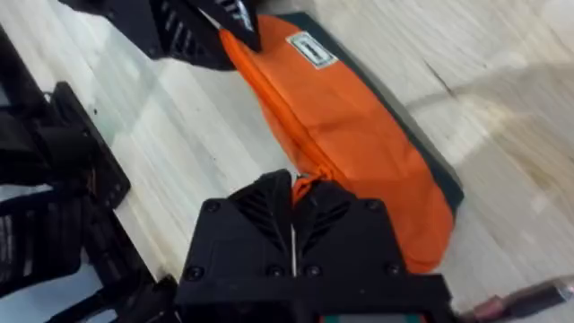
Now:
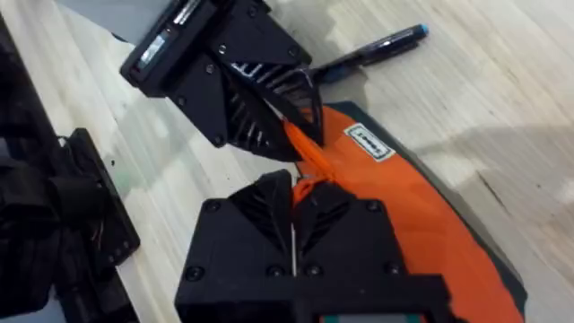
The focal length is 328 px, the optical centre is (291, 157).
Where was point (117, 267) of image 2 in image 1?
[115, 211]
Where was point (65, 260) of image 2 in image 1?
[93, 228]
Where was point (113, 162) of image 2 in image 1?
[95, 111]
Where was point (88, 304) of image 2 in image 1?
[119, 266]
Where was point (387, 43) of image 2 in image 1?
out of view
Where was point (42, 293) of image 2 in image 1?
[75, 258]
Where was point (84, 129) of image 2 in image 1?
[65, 82]
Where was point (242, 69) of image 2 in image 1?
out of view
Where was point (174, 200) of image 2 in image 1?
[154, 139]
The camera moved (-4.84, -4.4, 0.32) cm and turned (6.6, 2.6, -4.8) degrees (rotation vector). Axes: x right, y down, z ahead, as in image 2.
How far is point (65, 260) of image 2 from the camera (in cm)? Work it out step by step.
In image 1: (93, 228)
Lens distortion: small
Without the rotation = (93, 228) rotated by (-6.6, -2.6, 4.8) degrees = (58, 253)
Parallax in x = 58 - 65 = -7 px, too small to triangulate
Estimated depth ~ 199.8 cm
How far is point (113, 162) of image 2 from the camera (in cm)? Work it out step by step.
In image 1: (95, 111)
Lens distortion: small
Without the rotation = (95, 111) rotated by (-6.6, -2.6, 4.8) degrees = (80, 131)
Parallax in x = 80 - 113 = -33 px
Pixels from centre = 80 - 291 = -211 px
Depth = (focal length * move right - pixels from centre * move ahead) / parallax = (328 * (-4.84) - (-211) * 0.32) / (-33) = (-1587.52 - (-67.52)) / (-33) = -1520 / (-33) = 46.1 cm
